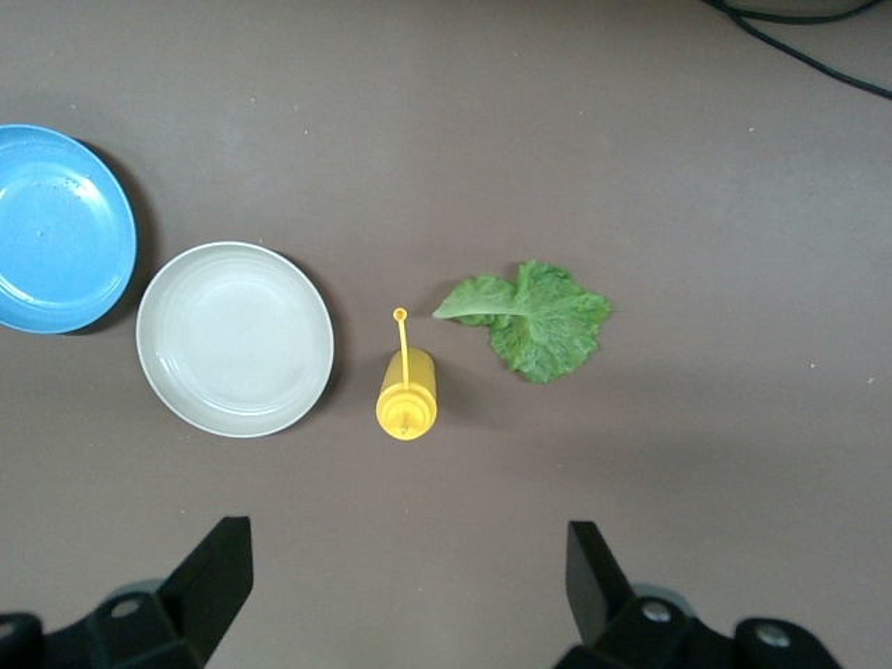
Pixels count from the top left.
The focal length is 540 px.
**Numbering them 1 and 2 from the right in this photo, which gets number 1, the yellow squeeze bottle at pixel (407, 400) or the lettuce leaf?**
the lettuce leaf

**Splitting the image with a vertical line between the yellow squeeze bottle at pixel (407, 400) and the lettuce leaf, is the lettuce leaf in the right or left part?**
right

